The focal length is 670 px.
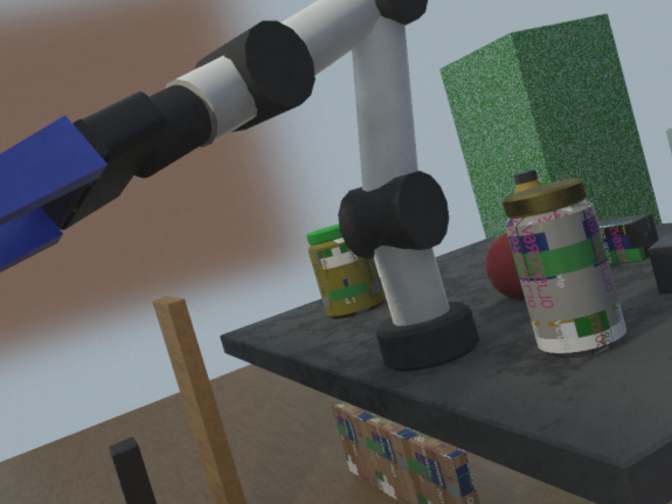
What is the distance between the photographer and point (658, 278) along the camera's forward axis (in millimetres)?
559

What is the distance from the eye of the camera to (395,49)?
567mm

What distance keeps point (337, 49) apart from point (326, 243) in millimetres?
343

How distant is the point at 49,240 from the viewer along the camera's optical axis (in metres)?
0.410

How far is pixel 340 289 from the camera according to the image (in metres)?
0.844

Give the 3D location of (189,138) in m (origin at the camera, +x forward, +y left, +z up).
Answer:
(0.433, 0.095, 0.074)

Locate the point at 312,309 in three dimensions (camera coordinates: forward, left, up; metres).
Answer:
(0.995, 0.035, -0.085)

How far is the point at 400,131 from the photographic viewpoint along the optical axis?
1.830 ft

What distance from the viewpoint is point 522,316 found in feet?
2.033

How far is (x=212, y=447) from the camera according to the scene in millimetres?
2127

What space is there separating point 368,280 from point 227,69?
1.434 feet

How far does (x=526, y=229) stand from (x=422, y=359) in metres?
0.143

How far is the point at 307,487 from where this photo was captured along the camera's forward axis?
2668 millimetres

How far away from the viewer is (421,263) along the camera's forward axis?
554 millimetres

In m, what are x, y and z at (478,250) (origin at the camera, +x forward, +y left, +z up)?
(1.092, -0.234, 0.002)
